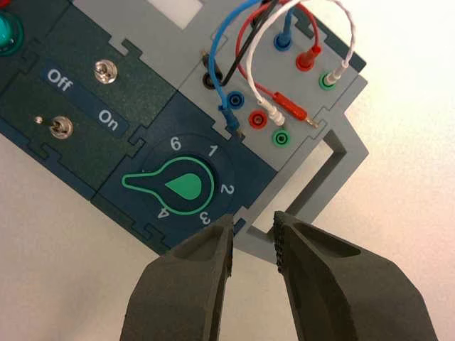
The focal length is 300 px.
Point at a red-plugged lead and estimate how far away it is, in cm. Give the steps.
Location: (292, 108)
Endpoints: (273, 95), (317, 125)
Size in the image = √((317 - 273)² + (125 - 95)²) = 53 px
Physical size ≈ 4.2 cm
Distance = focal length × physical size / size in the image = 300 × 4.2 / 53 = 23.8 cm
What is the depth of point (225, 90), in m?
0.230
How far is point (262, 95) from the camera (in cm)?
23.1
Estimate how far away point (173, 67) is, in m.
0.227
